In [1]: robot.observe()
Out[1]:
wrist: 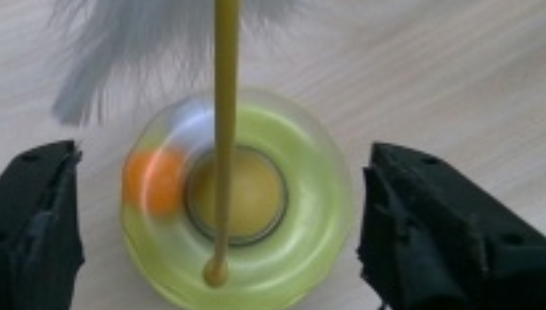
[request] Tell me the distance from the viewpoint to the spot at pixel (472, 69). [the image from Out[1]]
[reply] 30 cm
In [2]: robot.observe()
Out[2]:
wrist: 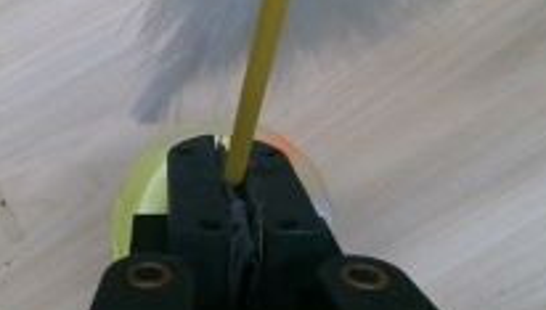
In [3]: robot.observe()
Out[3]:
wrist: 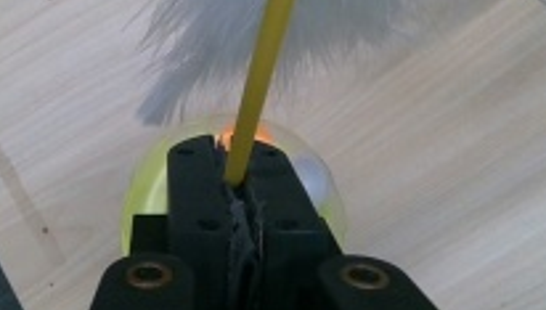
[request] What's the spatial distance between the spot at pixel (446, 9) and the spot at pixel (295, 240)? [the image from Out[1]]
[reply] 16 cm
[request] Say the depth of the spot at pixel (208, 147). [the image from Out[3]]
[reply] 14 cm
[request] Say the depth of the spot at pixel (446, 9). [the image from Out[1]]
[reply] 31 cm
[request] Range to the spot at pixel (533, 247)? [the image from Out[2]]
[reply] 31 cm
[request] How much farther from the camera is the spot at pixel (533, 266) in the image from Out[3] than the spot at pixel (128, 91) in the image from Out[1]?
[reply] 7 cm
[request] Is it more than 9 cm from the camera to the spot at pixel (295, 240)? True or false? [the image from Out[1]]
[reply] True
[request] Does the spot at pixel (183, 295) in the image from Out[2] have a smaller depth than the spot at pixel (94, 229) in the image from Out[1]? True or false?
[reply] True
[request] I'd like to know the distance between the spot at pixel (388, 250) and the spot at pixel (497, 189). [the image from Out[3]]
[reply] 7 cm
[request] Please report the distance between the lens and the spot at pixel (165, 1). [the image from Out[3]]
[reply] 35 cm
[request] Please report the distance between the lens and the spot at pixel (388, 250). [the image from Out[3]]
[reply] 34 cm
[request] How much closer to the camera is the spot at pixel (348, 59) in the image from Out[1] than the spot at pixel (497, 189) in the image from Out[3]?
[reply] 5 cm
